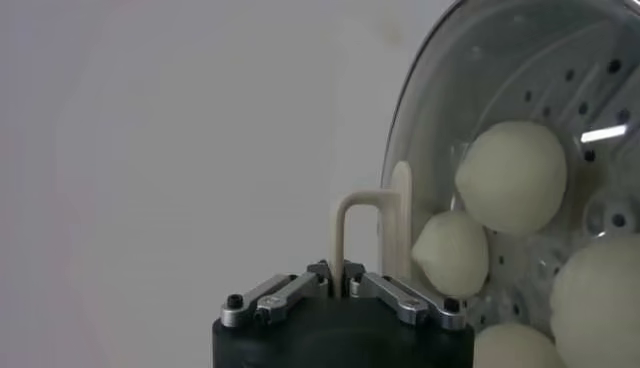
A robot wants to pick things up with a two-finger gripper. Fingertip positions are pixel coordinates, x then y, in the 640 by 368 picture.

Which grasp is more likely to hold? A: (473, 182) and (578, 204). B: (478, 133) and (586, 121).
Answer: A

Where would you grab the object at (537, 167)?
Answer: [[504, 237], [531, 112]]

